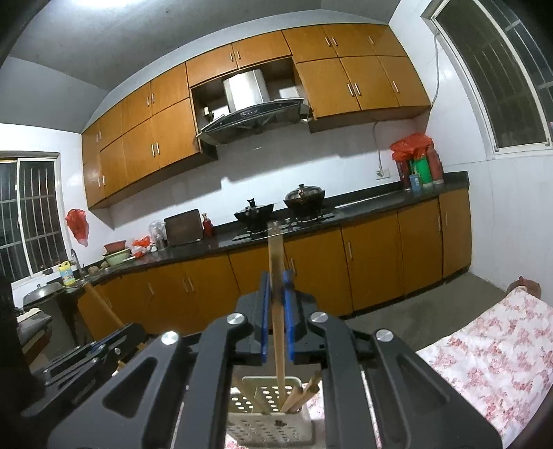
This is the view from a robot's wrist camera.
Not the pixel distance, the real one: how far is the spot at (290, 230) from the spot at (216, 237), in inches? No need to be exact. 30 inches or so.
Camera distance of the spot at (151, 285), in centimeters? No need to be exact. Estimated at 151 centimeters.
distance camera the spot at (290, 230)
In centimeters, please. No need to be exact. Depth: 136 centimeters.
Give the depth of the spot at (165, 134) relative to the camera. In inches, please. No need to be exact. Depth: 60 inches.
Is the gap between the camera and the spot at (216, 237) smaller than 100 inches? Yep.
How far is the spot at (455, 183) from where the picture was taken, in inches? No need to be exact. The spot at (455, 183) sits about 48 inches away.
